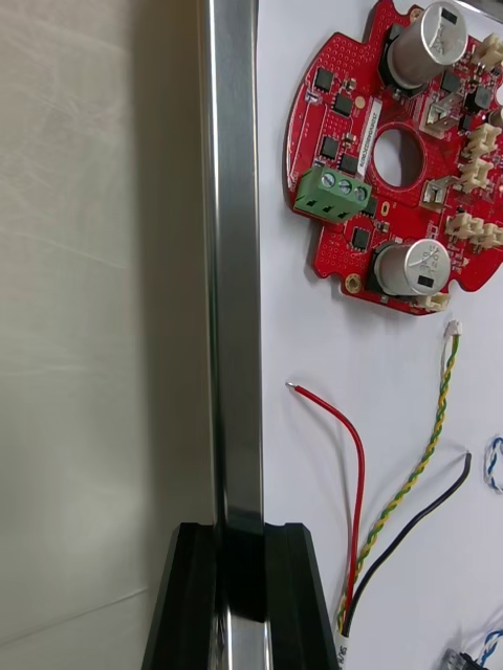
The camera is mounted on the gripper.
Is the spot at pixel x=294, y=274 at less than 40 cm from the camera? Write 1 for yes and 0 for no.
1
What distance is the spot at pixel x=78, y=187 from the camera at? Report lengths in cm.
13.2 cm.
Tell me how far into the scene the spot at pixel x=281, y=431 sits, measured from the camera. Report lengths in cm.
17.5 cm.
